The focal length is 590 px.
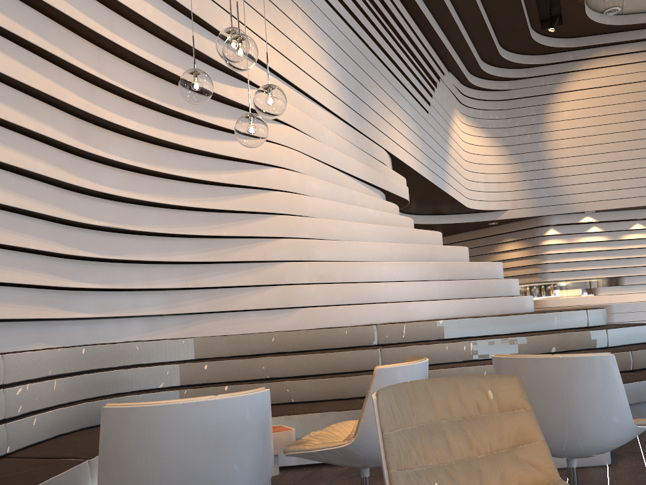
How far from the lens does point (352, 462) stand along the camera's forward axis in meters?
2.59

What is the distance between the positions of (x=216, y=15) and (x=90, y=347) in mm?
2295

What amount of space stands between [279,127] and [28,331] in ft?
7.72

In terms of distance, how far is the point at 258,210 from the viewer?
4.43 m

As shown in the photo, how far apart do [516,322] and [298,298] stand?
6.55 ft

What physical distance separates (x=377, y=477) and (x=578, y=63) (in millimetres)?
10581

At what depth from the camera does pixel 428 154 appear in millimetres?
8784

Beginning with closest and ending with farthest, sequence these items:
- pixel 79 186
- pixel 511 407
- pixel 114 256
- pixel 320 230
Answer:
1. pixel 511 407
2. pixel 79 186
3. pixel 114 256
4. pixel 320 230

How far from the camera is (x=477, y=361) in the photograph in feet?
15.6

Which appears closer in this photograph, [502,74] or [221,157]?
[221,157]

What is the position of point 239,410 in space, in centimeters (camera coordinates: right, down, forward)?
(-27, 54, 184)

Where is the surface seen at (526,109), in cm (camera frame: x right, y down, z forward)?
(397, -257, 1187)

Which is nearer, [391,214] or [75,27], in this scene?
[75,27]

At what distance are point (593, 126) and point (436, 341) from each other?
8.55m

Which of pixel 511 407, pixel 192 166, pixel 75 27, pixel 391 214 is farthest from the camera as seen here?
pixel 391 214

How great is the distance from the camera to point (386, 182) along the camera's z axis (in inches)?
260

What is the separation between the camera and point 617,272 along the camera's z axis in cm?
1213

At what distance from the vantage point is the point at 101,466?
1821 millimetres

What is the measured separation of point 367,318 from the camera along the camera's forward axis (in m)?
4.76

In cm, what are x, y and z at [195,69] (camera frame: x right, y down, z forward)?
(-61, -82, 293)

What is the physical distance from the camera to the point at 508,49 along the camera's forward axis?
11.5 metres

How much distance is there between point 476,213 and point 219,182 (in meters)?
8.47

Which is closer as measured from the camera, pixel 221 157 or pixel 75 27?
pixel 75 27
